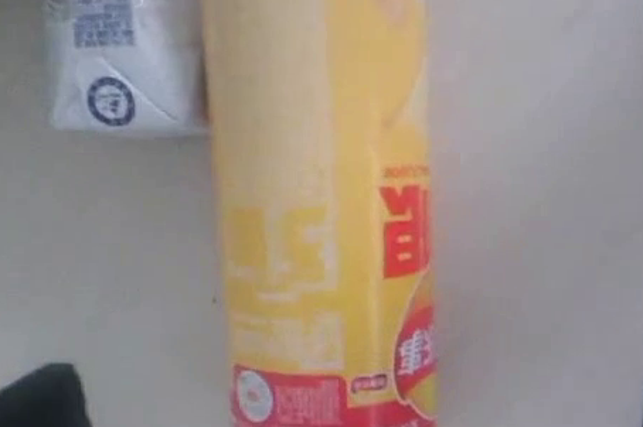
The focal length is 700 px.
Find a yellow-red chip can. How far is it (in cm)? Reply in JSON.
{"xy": [329, 255], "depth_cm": 18.3}
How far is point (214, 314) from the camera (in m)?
0.262
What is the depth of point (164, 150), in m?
0.257
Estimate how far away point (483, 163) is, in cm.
24.4
